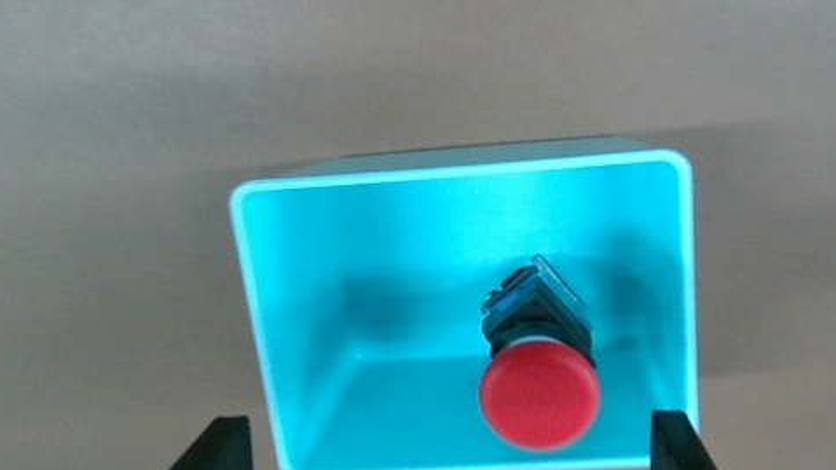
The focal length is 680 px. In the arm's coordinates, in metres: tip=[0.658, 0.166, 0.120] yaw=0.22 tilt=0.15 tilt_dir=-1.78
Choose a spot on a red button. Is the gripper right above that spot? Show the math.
Red button: at (540, 395)
Going straight down, the gripper lands at: (491, 254)
Offset right in the image ≈ 0.021 m
Offset up in the image ≈ -0.019 m
Image right, in the arm's axes = (cos(yaw), sin(yaw)) = (cos(0.22), sin(0.22)) = (0.976, 0.218)
Image up, in the arm's axes = (-sin(yaw), cos(yaw)) = (-0.218, 0.976)
Move = offset right × image right + offset up × image up = 0.021 × (0.976, 0.218) + (-0.019) × (-0.218, 0.976) = (0.025, -0.014) m
Target = tip + move = (0.658, 0.166) + (0.025, -0.014) = (0.683, 0.152) m
Distance to move = √(0.025² + (-0.014)²) = 0.029 m
Lined up (within 0.02 m)? 0.029 ≥ 0.02, so no
